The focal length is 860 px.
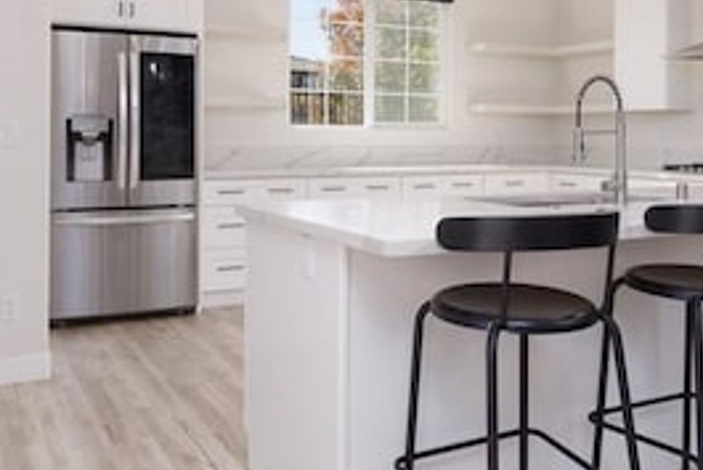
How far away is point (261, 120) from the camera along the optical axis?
616 centimetres

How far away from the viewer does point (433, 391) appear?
241 centimetres

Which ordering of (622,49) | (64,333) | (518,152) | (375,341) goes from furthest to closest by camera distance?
1. (518,152)
2. (622,49)
3. (64,333)
4. (375,341)

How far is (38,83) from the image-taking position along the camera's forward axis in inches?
152

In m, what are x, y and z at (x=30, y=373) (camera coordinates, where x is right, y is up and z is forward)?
(-1.41, -0.59, 3.98)

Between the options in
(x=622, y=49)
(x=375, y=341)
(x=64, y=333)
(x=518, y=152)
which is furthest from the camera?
(x=518, y=152)

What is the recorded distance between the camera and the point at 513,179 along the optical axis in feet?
21.0

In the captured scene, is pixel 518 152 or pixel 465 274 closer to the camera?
pixel 465 274

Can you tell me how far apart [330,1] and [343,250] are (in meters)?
4.56

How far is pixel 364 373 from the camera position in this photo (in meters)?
2.29

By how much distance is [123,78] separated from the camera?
193 inches

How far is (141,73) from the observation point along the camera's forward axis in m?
4.97

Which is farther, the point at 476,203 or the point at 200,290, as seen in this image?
the point at 200,290

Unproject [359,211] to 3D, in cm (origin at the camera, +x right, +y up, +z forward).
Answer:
(3, 7, 250)

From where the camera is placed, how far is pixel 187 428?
3.35 m

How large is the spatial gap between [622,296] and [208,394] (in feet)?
6.07

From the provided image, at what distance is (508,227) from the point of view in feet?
6.08

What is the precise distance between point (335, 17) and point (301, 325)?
14.4 feet

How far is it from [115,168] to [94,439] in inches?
81.3

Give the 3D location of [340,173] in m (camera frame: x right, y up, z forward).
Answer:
(-0.06, 0.41, 5.69)

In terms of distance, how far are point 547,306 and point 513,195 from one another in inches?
34.0

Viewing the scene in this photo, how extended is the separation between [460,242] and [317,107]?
463 cm
